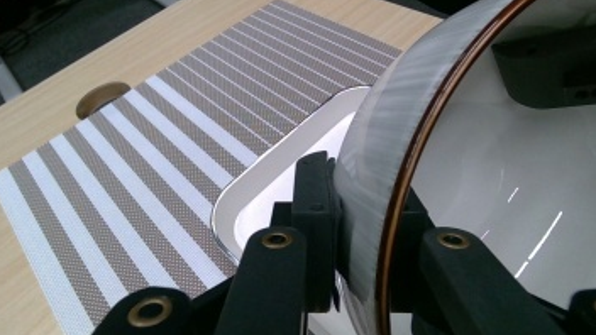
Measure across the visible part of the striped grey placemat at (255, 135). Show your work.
Real size ≈ 30.1 cm
Edge pixels: (36, 272), (393, 49)
Apparent size = √((393 - 36)² + (272 - 49)²) = 421 px
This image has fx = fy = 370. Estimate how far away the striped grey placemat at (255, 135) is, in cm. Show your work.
Depth = focal length × real size / apparent size = 370 × 30.1 / 421 = 26.5 cm
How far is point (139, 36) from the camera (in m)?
0.379
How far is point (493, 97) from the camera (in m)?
0.120
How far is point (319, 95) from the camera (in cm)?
28.6
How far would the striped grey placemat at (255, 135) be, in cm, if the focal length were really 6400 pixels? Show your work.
Depth = focal length × real size / apparent size = 6400 × 30.1 / 421 = 457.6 cm
